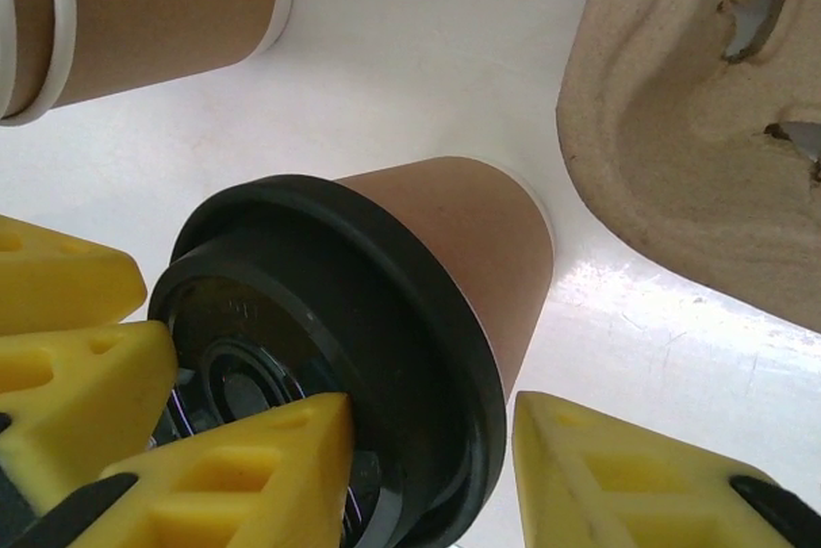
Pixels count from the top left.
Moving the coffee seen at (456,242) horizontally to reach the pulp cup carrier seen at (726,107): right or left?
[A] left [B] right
[B] right
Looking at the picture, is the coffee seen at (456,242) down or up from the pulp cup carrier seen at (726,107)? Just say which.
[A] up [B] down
[B] down
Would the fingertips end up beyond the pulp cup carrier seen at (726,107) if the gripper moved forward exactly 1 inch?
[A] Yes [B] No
[B] No
